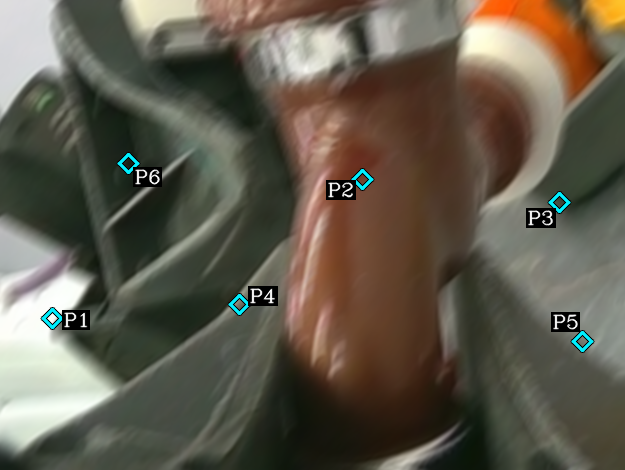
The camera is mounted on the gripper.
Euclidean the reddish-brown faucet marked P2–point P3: 47.0cm
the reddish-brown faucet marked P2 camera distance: 11.1cm
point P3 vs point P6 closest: Point P6
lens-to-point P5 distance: 48.1cm
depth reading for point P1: 45.8cm
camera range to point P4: 11.7cm
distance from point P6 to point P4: 17.2cm
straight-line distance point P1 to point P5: 27.1cm
